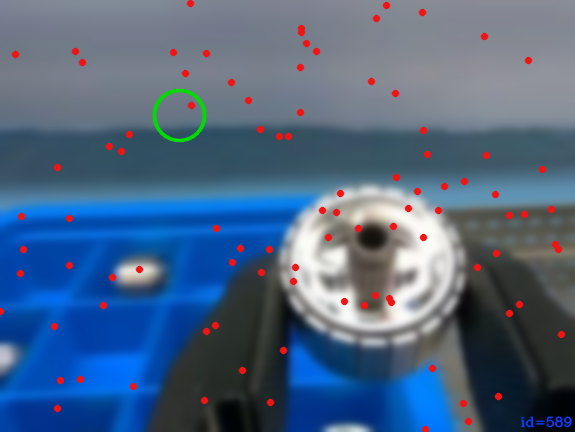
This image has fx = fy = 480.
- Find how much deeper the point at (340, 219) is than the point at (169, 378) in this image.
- 1.0 inches, approximately.
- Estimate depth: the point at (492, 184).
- 16.4 inches or so.
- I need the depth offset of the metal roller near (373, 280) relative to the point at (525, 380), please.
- 0.8 inches, approximately.
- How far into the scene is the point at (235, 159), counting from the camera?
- Close to 18.4 inches.
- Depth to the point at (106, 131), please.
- The camera is 21.2 inches from the point at (106, 131).
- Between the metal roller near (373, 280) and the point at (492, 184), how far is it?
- Around 14.9 inches.
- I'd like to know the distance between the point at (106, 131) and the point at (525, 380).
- Just about 21.3 inches.
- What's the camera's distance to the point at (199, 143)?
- Roughly 19.6 inches.
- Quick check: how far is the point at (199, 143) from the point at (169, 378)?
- It comes to 17.7 inches.
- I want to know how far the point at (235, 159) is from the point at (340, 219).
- Looks like 15.1 inches.
